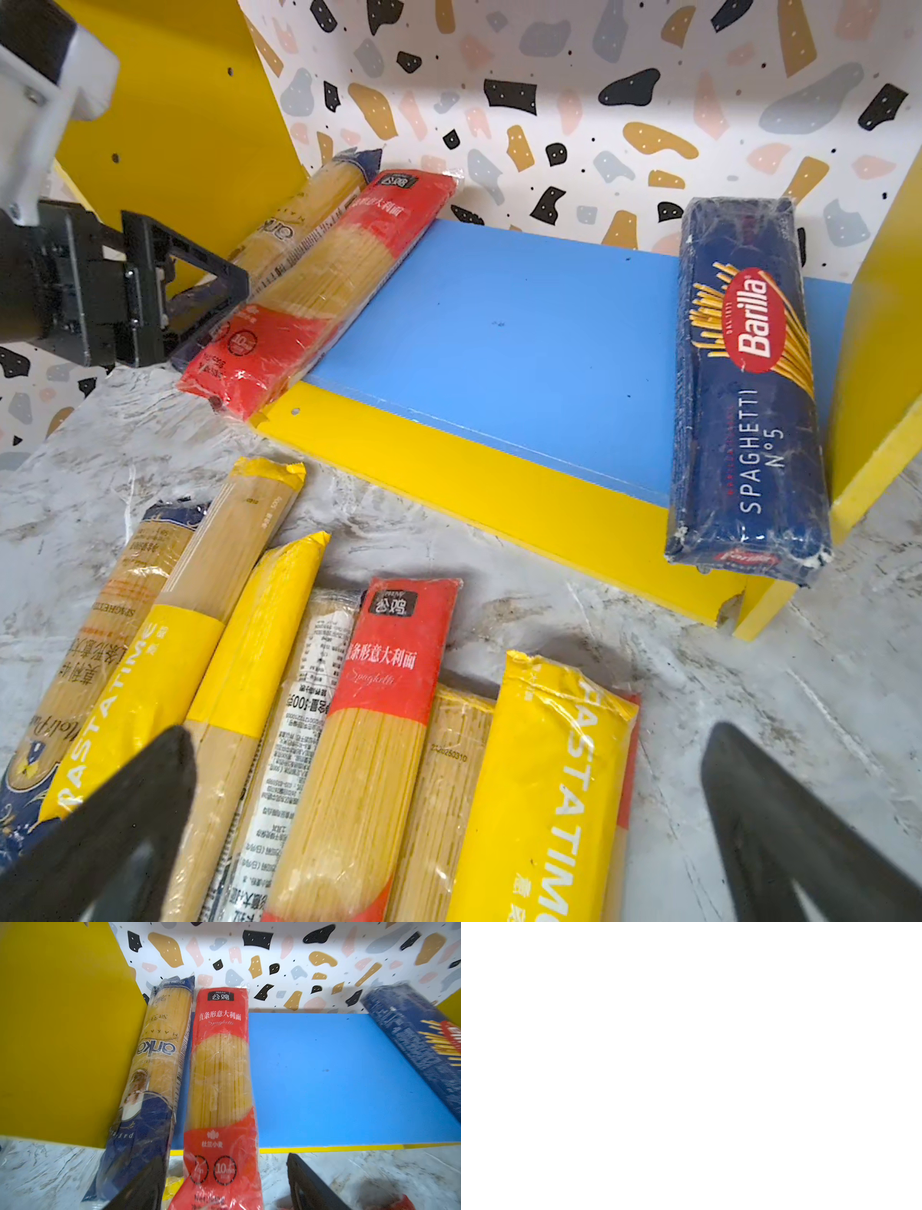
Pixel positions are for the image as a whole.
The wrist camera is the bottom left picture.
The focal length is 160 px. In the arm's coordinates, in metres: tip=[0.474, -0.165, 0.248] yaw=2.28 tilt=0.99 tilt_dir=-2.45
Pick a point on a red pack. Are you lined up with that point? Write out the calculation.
Red pack: at (221, 1071)
Where the gripper would land if it went straight down: (223, 1169)
Offset right in the image ≈ -0.004 m
Offset up in the image ≈ 0.093 m
Image right, in the arm's axes = (cos(yaw), sin(yaw)) = (cos(2.28), sin(2.28)) = (-0.651, 0.759)
Image up, in the arm's axes = (-sin(yaw), cos(yaw)) = (-0.759, -0.651)
Move = offset right × image right + offset up × image up = -0.004 × (-0.651, 0.759) + 0.093 × (-0.759, -0.651) = (-0.068, -0.064) m
Goal = tip + move = (0.474, -0.165) + (-0.068, -0.064) = (0.406, -0.229) m
Length of the move = √((-0.068)² + (-0.064)²) = 0.093 m
Lined up (within 0.02 m)? 0.093 ≥ 0.02, so no
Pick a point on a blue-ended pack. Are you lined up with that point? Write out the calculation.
Blue-ended pack: at (154, 1061)
Where the gripper would land if it went straight down: (223, 1169)
Offset right in the image ≈ -0.082 m
Offset up in the image ≈ 0.106 m
Image right, in the arm's axes = (cos(yaw), sin(yaw)) = (cos(2.28), sin(2.28)) = (-0.651, 0.759)
Image up, in the arm's axes = (-sin(yaw), cos(yaw)) = (-0.759, -0.651)
Move = offset right × image right + offset up × image up = -0.082 × (-0.651, 0.759) + 0.106 × (-0.759, -0.651) = (-0.027, -0.131) m
Goal = tip + move = (0.474, -0.165) + (-0.027, -0.131) = (0.447, -0.296) m
Length of the move = √((-0.027)² + (-0.131)²) = 0.134 m
Lined up (within 0.02 m)? 0.134 ≥ 0.02, so no
